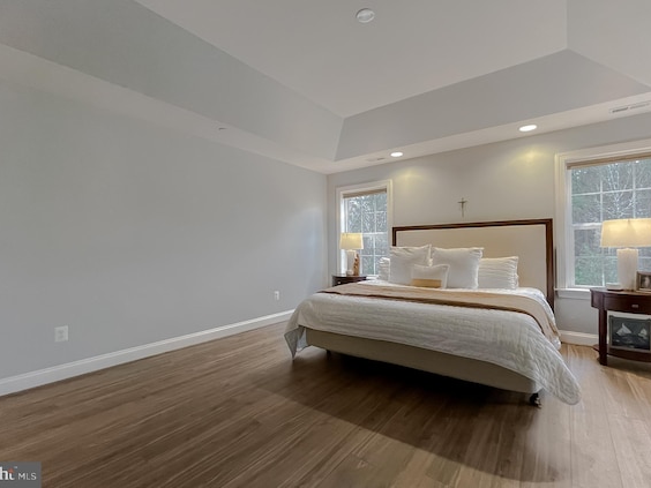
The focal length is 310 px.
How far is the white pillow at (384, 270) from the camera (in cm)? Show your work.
Opposite edges: (384, 257), (383, 280)
Actual size ≈ 31.1 cm
Apparent size = √((384 - 383)² + (280 - 257)²) = 23 px
Depth = focal length × actual size / apparent size = 310 × 31.1 / 23 = 419.2 cm
